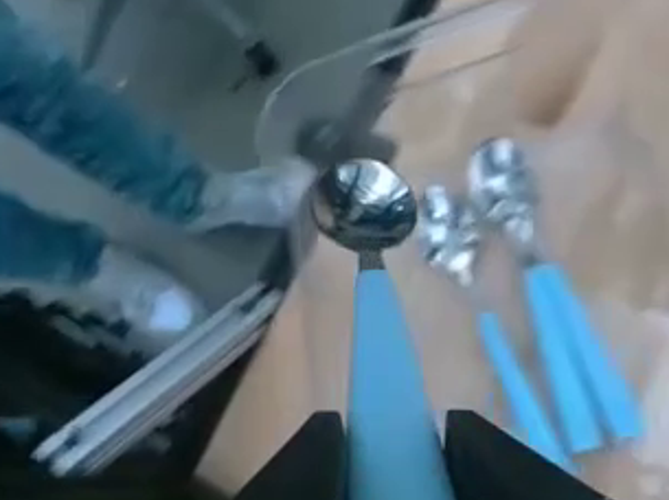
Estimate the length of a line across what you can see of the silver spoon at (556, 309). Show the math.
True span ≈ 14.8 cm
Edge pixels: (489, 141), (603, 426)
Span in the image = √((603 − 489)² + (426 − 141)²) = 307 px
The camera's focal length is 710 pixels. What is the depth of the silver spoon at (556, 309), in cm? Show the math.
Depth = focal length × true span / span in the image = 710 × 14.8 / 307 = 34.2 cm
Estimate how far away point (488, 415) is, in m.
0.347
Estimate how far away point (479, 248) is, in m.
0.362
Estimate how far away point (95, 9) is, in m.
1.587
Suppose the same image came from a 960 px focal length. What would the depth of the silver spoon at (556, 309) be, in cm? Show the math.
Depth = focal length × true span / span in the image = 960 × 14.8 / 307 = 46.3 cm
